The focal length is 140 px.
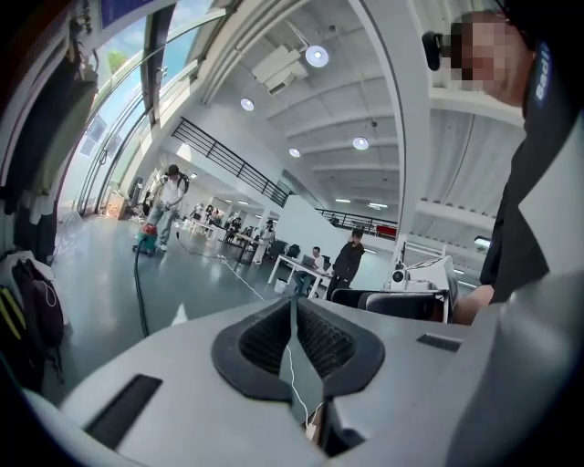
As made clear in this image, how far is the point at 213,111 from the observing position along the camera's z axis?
159.21 inches

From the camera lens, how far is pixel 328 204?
11.027 m

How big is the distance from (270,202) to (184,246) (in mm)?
4809

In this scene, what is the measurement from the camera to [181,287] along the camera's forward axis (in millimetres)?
1411

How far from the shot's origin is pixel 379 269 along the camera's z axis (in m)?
6.001

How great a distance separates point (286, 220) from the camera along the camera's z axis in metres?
7.118

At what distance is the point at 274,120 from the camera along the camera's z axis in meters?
5.725

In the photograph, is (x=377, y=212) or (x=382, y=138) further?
(x=377, y=212)

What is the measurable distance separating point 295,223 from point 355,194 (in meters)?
5.069

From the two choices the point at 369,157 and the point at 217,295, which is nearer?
the point at 217,295

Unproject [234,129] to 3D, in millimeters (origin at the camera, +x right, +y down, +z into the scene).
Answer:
(-2452, -4348, 4917)

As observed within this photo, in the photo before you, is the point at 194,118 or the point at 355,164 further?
the point at 355,164

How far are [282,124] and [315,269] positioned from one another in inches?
267.44

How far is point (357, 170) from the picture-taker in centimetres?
668.8

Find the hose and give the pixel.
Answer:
(140, 301)

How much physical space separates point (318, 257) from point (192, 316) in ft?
9.417

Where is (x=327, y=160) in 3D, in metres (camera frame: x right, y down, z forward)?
(1.960, -3.921, 7.132)

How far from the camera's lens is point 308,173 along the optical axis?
8569 millimetres
